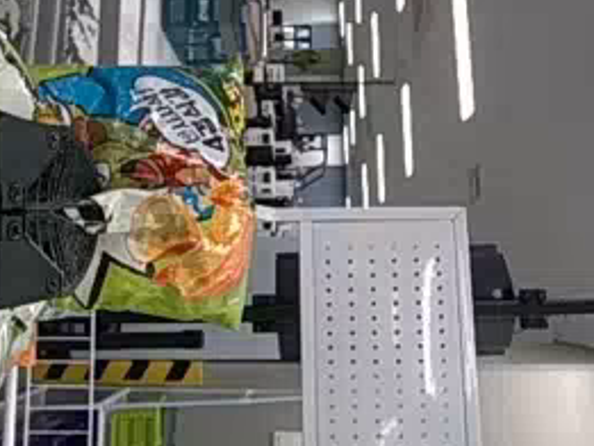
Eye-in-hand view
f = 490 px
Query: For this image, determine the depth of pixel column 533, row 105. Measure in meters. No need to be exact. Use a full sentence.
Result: Measured from the camera, pixel column 533, row 105 is 3.07 m away.
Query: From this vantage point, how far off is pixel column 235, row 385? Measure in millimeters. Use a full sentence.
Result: The camera is separated from pixel column 235, row 385 by 2169 mm.
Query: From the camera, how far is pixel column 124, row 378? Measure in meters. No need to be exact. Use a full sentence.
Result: Pixel column 124, row 378 is at a depth of 2.14 m.
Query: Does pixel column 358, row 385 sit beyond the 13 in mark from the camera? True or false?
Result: true
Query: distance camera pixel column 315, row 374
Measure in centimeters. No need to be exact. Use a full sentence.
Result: The camera is separated from pixel column 315, row 374 by 56 cm.
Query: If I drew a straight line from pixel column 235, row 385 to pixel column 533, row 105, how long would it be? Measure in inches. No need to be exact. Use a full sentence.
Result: A straight line from pixel column 235, row 385 to pixel column 533, row 105 would be 95 in long.
